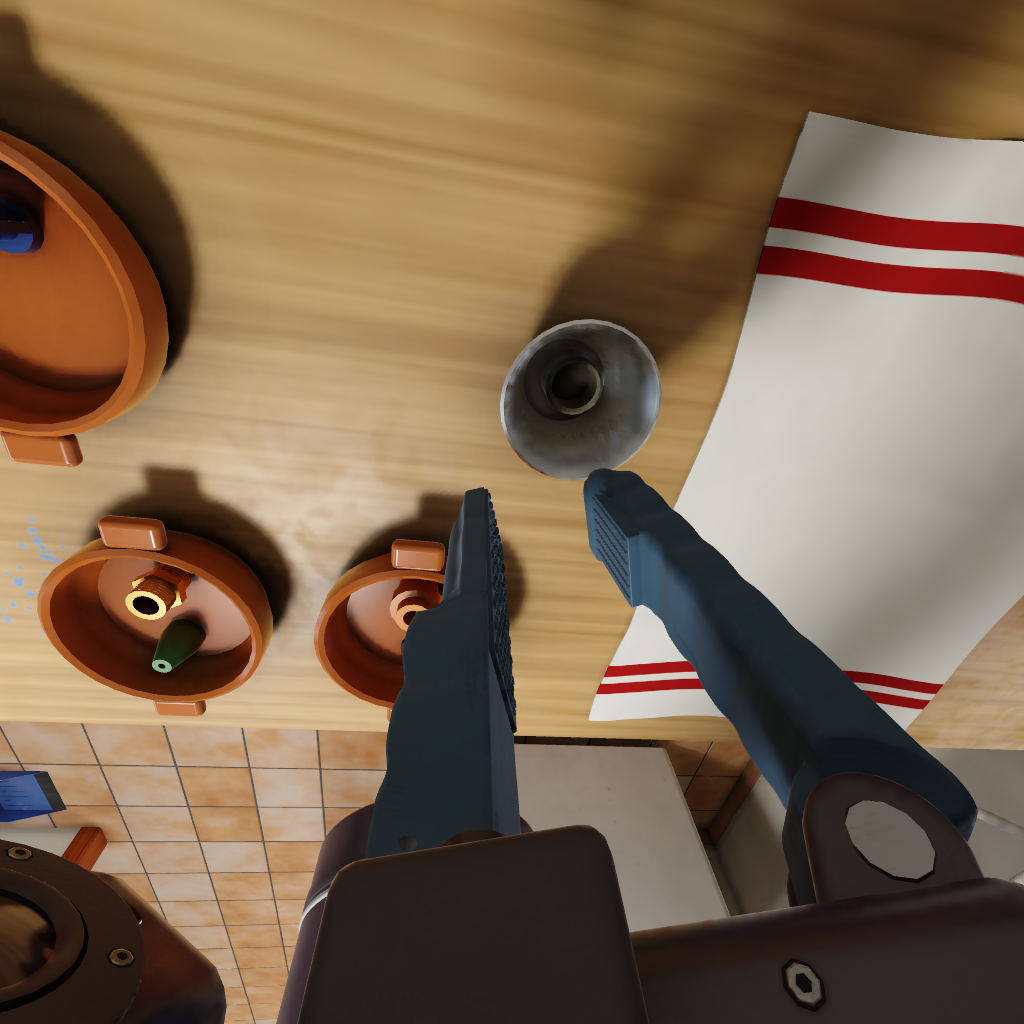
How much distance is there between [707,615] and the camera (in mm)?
119

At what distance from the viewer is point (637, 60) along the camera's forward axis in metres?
0.20

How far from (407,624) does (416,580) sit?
0.03 m

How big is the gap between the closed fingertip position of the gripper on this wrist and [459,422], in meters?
0.09

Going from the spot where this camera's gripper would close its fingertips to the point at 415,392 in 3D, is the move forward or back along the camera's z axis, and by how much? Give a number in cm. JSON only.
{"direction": "forward", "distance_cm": 5.2}

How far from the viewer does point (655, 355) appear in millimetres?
256

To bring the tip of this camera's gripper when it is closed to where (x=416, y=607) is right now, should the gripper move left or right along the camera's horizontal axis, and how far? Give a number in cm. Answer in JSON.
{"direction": "left", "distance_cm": 5.1}

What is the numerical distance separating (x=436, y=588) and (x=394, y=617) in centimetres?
3.1

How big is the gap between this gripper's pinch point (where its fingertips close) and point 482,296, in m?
0.12

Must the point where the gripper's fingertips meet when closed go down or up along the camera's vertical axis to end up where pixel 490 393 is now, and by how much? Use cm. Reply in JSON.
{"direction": "up", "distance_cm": 6.9}

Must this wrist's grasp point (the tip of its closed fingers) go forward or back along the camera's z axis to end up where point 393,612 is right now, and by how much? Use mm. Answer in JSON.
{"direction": "forward", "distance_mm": 90}

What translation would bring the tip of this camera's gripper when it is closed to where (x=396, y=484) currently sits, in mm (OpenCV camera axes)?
(-62, -21, 78)

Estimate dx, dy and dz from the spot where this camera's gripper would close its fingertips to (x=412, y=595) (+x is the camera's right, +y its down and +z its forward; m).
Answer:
(-0.054, 0.047, 0.085)

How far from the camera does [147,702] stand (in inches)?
13.86

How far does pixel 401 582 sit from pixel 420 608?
0.03 m

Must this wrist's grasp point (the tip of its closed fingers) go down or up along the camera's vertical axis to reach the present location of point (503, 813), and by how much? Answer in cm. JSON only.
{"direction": "down", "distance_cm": 5.6}

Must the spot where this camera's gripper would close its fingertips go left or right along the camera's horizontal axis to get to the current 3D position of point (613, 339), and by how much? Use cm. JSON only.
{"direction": "right", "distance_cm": 5.2}

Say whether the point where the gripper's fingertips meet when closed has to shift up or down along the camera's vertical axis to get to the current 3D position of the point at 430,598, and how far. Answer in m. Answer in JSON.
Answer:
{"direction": "down", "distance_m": 0.049}

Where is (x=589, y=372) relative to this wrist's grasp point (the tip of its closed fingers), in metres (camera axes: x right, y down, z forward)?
(0.047, -0.078, 0.046)

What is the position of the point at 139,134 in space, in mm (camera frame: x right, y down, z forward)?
(-154, -157, 196)
